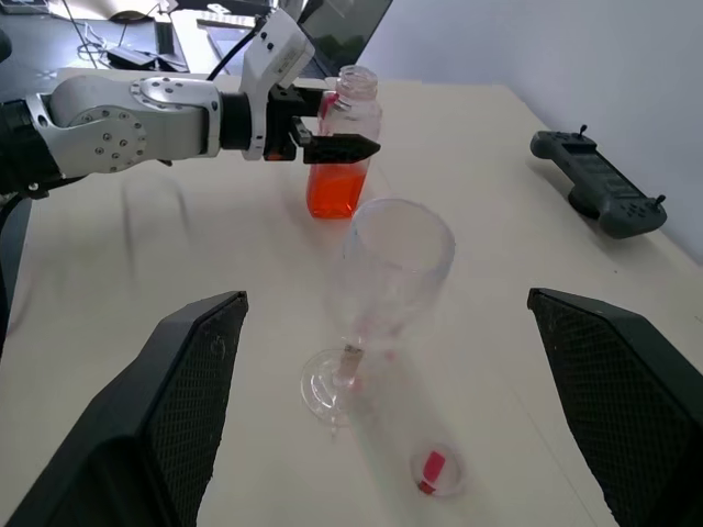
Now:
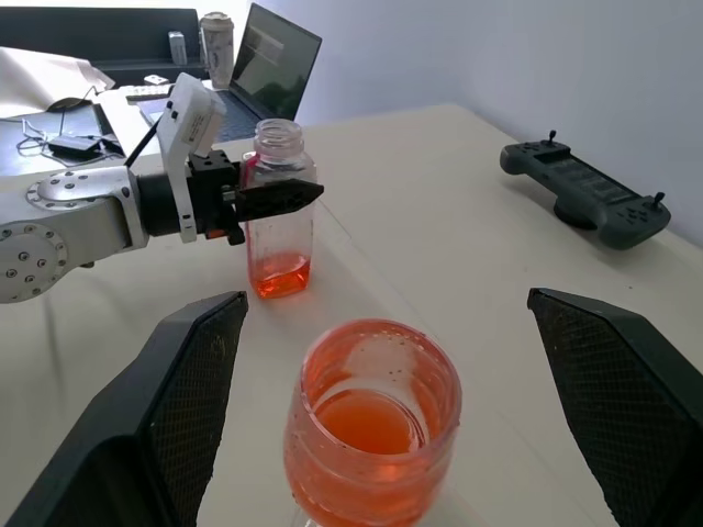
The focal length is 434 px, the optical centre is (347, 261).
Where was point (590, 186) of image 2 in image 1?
[604, 180]
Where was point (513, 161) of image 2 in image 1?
[542, 146]
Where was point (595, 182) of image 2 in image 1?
[610, 178]
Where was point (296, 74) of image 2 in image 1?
[357, 31]
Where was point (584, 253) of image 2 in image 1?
[585, 236]
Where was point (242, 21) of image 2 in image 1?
out of view
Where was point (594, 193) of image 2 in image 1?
[606, 186]
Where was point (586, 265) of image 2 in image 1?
[583, 246]
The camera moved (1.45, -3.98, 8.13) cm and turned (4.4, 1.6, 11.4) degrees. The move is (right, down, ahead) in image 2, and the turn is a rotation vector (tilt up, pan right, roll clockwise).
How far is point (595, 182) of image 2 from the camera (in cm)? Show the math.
In image 1: (610, 178)
Lens distortion: small
Corrected for the turn = (610, 178) rotated by (-4.4, -1.6, -11.4) degrees = (572, 166)
Parallax in x = 572 - 595 = -23 px
Pixels from centre = 572 - 347 = 225 px
Depth = (focal length · move right - pixels from centre · move ahead) / parallax = (434 · 1.45 - 225 · 8.13) / (-23) = (629.3 - 1829.25) / (-23) = -1199.95 / (-23) = 52.2 cm
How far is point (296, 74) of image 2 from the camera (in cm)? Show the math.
In image 1: (357, 31)
Lens distortion: small
Corrected for the turn = (357, 31) rotated by (-4.4, -1.6, -11.4) degrees = (304, 75)
Parallax in x = 304 - 296 = 8 px, too small to triangulate
Estimated depth ≈ 97.2 cm
